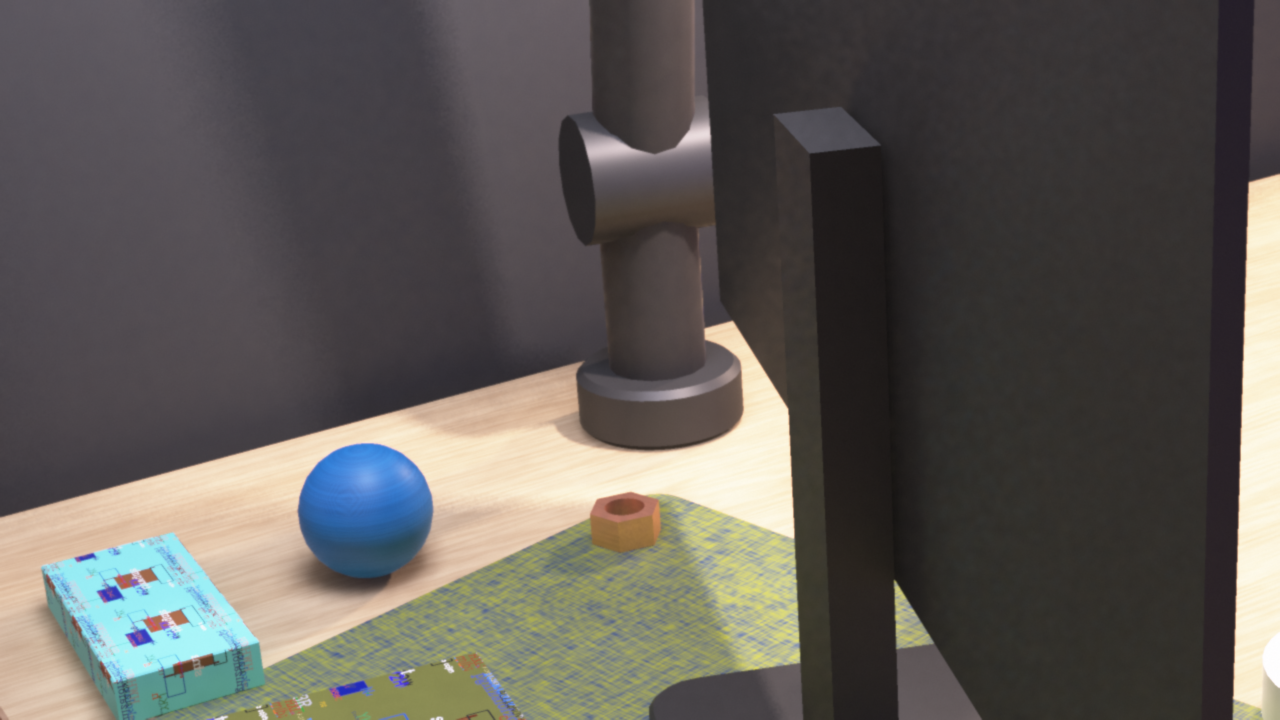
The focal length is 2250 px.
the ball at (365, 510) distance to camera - 108 cm.
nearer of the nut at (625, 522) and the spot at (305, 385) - The nut at (625, 522).
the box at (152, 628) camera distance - 103 cm.
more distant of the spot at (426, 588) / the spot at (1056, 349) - The spot at (426, 588).
